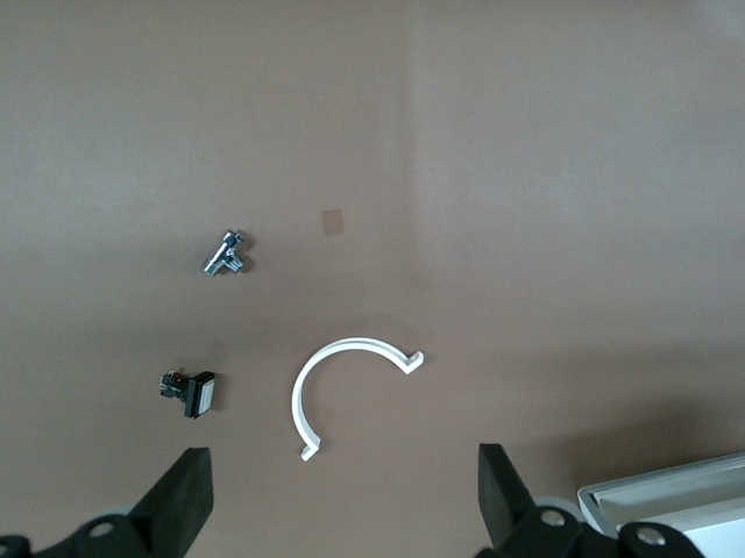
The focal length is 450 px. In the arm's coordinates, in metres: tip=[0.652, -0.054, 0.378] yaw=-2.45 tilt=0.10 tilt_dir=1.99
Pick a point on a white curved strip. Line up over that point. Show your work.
White curved strip: at (355, 343)
Spot straight below the gripper: (376, 276)
Error right in the image ≈ -0.026 m
Error up in the image ≈ -0.080 m
Image right, in the arm's axes = (cos(yaw), sin(yaw)) = (cos(-2.45), sin(-2.45)) = (-0.770, -0.638)
Image up, in the arm's axes = (-sin(yaw), cos(yaw)) = (0.638, -0.770)
Move = error right * image right + error up * image up = -0.026 * (-0.770, -0.638) + (-0.080) * (0.638, -0.770) = (-0.031, 0.078) m
Goal = tip + move = (0.652, -0.054) + (-0.031, 0.078) = (0.621, 0.024) m
Distance to move = sqrt((-0.031)^2 + 0.078^2) = 0.084 m
Lined up before moving (within 0.02 m)? 0.084 >= 0.02, so no
